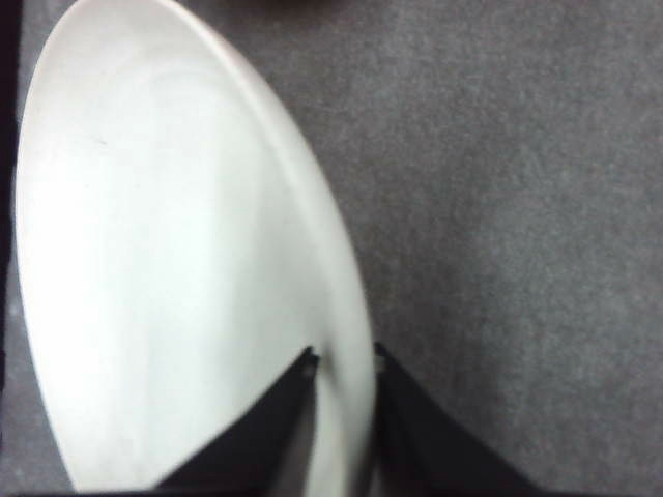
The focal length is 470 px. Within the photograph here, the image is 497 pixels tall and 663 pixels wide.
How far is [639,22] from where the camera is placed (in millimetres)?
125

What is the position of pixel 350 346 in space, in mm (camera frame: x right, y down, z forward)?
(1, 21, 99)

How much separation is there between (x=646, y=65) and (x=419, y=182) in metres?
0.068

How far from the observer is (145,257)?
0.184m

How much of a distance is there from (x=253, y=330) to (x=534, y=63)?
11.5cm

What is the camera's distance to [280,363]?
0.114 metres

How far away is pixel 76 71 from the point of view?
172 millimetres

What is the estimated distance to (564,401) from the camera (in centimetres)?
13.9

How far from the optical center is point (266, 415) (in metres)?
0.092

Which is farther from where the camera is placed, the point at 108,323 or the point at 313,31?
the point at 108,323

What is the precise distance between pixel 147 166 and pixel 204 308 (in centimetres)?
5.7

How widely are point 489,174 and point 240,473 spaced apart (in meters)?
0.108

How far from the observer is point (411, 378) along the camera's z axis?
0.107m

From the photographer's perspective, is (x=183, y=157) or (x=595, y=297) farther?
(x=183, y=157)

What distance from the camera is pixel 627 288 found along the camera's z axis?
130mm

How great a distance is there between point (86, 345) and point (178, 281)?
0.240 feet

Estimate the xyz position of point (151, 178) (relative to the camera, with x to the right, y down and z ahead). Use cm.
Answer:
(-7.1, -2.6, 17.4)

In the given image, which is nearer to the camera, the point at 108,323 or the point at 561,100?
the point at 561,100

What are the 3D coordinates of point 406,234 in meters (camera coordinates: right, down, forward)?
(0.021, -0.004, 0.157)

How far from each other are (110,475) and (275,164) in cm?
15.4

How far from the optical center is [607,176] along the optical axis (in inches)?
5.15

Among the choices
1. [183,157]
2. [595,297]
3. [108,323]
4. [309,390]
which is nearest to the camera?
[309,390]

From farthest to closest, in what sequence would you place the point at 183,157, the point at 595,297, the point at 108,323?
1. the point at 108,323
2. the point at 183,157
3. the point at 595,297
